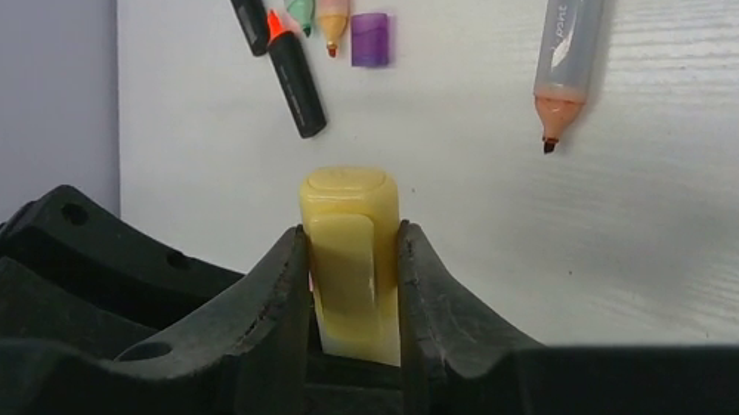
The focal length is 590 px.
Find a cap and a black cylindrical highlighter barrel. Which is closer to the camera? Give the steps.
Cap: pixel (368, 27), depth: about 34.3 cm
Black cylindrical highlighter barrel: pixel (287, 53), depth: about 40.4 cm
Comparison: 34.3 < 40.4
Answer: cap
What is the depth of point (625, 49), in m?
0.241
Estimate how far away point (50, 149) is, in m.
0.679
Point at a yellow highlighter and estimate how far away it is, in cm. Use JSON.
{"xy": [349, 204], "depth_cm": 13.2}
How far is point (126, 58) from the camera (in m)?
0.676
